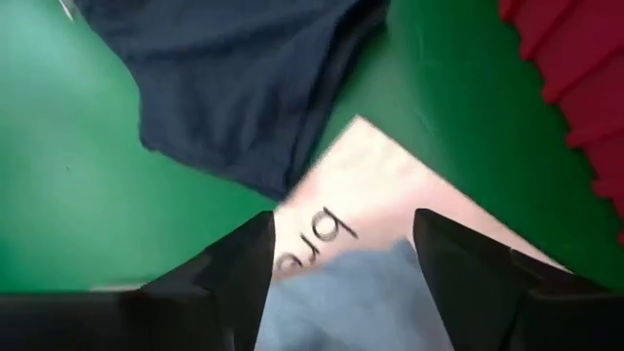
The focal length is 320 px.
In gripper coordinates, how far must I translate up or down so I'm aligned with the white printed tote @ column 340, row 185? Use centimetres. 3.2 centimetres down
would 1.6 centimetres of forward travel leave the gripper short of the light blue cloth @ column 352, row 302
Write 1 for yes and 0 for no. 1
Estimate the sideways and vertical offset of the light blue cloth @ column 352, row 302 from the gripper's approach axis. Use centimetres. 1.0 centimetres right, then 6.1 centimetres down
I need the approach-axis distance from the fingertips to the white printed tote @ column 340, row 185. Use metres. approx. 0.119 metres
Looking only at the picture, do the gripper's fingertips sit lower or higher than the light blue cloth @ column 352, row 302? higher
